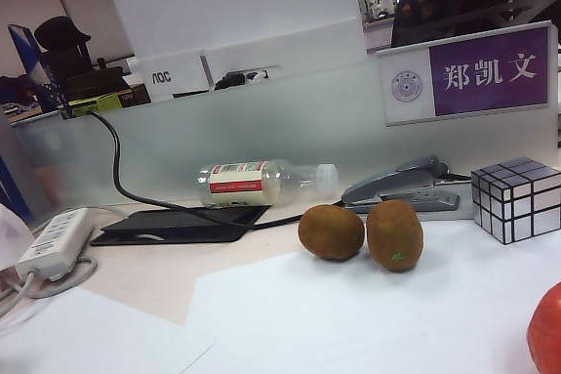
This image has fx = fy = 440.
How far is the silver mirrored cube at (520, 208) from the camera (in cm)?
42.9
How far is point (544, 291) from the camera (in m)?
0.35
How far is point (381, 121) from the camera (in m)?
0.57
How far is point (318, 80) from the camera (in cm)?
57.4
